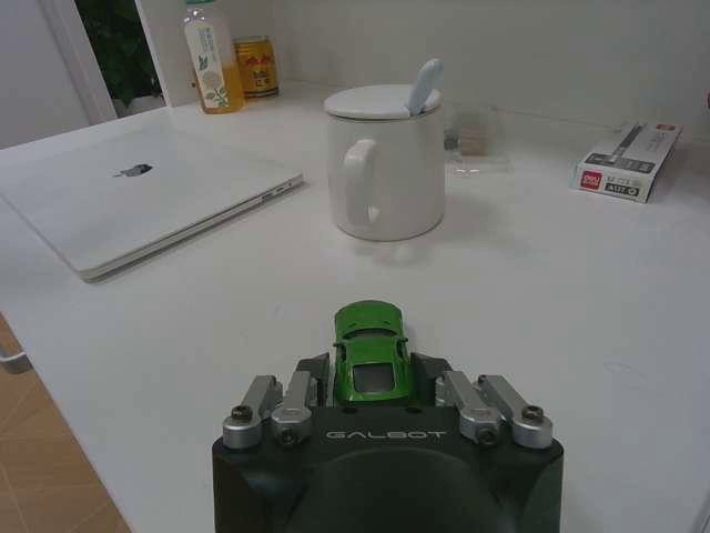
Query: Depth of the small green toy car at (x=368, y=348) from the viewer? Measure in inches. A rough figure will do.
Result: Approximately 8 inches.
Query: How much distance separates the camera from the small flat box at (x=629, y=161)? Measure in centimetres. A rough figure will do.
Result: About 36 centimetres.
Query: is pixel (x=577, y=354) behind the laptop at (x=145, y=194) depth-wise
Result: no
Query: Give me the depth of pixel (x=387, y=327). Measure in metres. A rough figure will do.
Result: Close to 0.23 metres.
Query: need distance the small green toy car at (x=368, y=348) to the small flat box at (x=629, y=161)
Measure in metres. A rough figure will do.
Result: My estimate is 0.30 metres.
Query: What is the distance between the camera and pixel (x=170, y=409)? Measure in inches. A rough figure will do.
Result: 9 inches or so.
